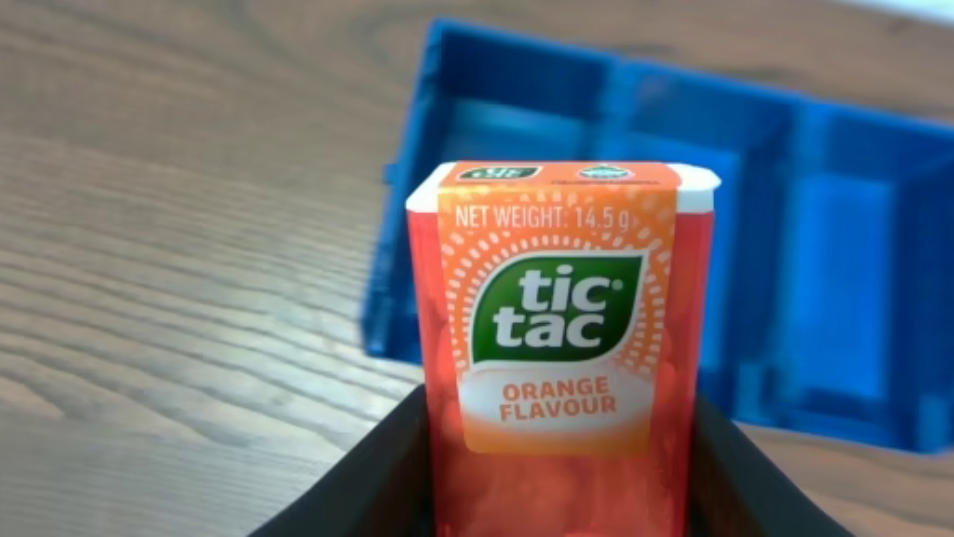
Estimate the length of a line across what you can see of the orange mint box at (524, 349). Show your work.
True span ≈ 3.5 cm
Edge pixels: (425, 349), (697, 349)
Span in the image = 697 - 425 = 272 px
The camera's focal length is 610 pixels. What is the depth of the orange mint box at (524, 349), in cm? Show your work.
Distance = focal length × true span / span in the image = 610 × 3.5 / 272 = 7.8 cm
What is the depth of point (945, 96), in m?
0.417
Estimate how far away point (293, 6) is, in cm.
38.2
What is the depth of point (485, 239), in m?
0.074
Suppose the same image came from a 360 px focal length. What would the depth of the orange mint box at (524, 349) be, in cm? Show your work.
Distance = focal length × true span / span in the image = 360 × 3.5 / 272 = 4.6 cm
